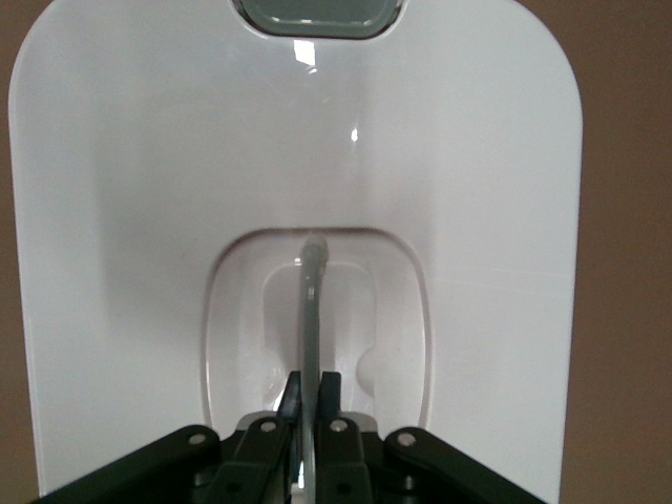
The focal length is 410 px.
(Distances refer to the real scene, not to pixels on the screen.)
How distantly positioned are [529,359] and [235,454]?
0.151 meters

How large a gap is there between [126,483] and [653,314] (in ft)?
1.469

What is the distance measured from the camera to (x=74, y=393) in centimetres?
18.1

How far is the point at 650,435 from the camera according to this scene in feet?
1.300

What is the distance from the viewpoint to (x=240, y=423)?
12.9 centimetres

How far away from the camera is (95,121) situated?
0.173 m

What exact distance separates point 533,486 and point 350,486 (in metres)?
0.167

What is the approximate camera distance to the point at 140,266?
0.185 m

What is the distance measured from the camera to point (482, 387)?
20.0 cm

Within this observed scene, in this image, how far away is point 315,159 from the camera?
0.605 ft

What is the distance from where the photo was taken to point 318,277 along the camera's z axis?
0.596 ft

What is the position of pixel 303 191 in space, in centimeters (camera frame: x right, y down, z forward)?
(-1.6, -3.0, 18.7)

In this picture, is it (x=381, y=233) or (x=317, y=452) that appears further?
(x=381, y=233)

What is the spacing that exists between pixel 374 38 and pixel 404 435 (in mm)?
157

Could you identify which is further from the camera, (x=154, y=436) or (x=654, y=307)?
(x=654, y=307)

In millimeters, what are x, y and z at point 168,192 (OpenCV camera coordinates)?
(-77, -29, 183)

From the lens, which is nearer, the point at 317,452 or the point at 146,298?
the point at 317,452

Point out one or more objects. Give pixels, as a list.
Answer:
- clear handle (311, 315)
